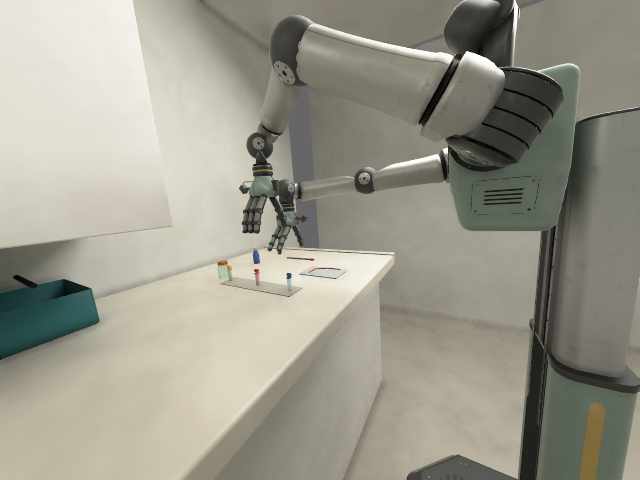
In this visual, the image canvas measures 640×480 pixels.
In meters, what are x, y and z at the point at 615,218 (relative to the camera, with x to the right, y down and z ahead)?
(0.501, -0.036, 0.393)

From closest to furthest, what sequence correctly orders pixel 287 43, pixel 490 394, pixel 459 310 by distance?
1. pixel 287 43
2. pixel 490 394
3. pixel 459 310

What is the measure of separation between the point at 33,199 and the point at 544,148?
0.97m

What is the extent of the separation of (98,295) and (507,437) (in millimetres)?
2178

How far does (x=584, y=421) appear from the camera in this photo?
0.45 m

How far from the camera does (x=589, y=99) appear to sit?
165.1 cm

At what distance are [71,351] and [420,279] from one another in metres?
2.53

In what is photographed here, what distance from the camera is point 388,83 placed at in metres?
0.34

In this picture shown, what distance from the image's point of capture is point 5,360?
0.65 metres

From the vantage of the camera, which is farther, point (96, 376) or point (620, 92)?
point (620, 92)

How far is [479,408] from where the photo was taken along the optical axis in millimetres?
1390

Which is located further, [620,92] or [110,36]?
[620,92]

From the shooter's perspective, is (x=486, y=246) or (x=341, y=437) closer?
(x=341, y=437)

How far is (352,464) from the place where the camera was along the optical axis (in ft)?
3.76

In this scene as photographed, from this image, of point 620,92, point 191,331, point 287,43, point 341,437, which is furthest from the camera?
point 620,92

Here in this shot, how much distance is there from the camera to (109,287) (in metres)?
1.12

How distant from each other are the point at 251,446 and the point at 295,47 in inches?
33.74

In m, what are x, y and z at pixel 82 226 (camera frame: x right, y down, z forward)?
(-0.556, -0.032, 0.542)

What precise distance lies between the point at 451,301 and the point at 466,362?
694 mm

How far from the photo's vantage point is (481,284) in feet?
7.19

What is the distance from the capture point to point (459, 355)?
184.6cm

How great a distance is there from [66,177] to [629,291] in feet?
3.72

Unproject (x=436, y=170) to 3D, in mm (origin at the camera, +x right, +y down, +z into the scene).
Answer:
(375, -224, 746)
